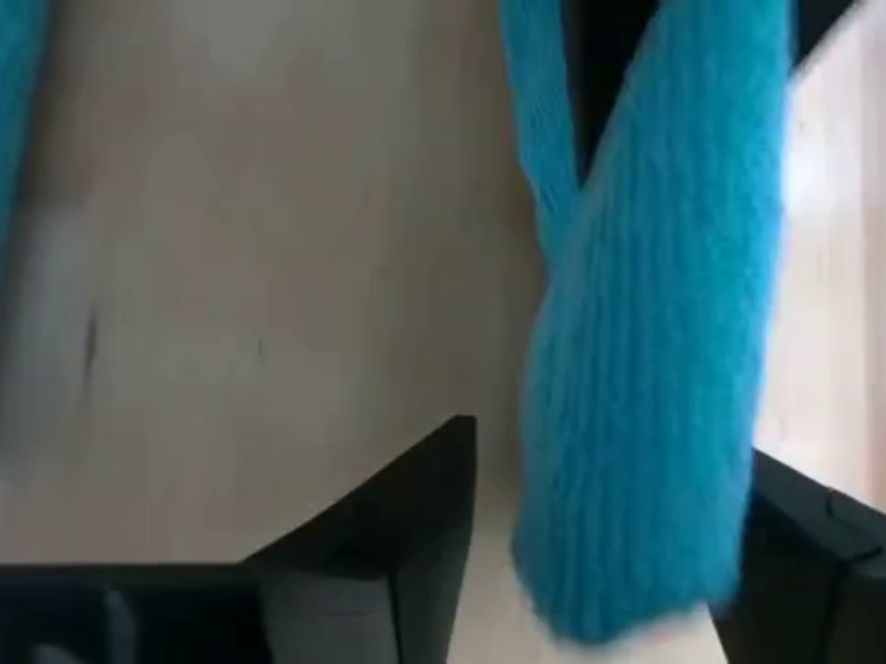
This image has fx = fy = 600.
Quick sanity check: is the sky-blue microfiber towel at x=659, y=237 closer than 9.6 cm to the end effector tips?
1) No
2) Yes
2
